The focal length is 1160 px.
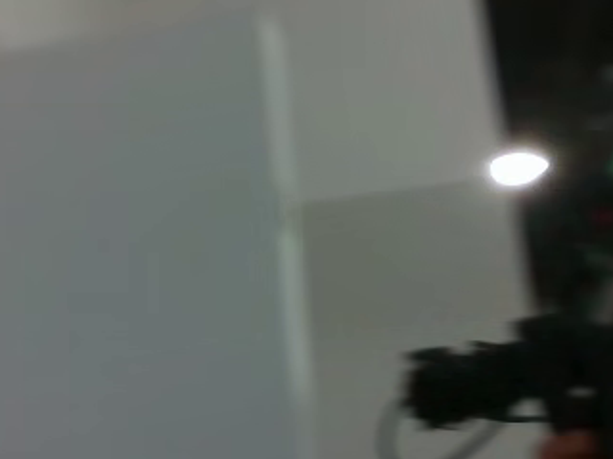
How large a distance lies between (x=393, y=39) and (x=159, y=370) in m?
1.47

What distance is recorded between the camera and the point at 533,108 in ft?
15.91

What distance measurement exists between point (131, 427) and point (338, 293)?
3.799 ft

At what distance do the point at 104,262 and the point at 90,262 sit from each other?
0.01m

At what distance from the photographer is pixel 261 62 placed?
1046 mm

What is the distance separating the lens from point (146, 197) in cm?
99.3

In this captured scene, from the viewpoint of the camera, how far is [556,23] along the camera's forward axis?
4466 millimetres

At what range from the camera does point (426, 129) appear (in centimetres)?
216.3

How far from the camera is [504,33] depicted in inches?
180.42

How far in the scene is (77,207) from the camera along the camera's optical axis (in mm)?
998

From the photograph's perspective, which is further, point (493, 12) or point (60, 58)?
point (493, 12)

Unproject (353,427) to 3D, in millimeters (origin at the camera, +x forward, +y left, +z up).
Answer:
(1911, -77, -327)

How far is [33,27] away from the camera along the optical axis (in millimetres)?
1859

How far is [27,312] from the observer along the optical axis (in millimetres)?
955

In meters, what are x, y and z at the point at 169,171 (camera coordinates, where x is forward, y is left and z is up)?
(1.003, 0.118, 0.051)

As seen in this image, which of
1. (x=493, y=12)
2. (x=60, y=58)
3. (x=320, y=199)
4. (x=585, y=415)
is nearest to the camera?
(x=585, y=415)

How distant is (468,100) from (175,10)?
652mm

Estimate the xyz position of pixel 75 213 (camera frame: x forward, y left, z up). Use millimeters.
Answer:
(996, 198, 14)

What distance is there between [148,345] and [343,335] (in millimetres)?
1090

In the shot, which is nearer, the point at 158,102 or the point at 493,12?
the point at 158,102

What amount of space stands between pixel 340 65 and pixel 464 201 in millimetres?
393

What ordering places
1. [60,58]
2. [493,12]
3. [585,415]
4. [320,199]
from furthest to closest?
[493,12], [320,199], [60,58], [585,415]
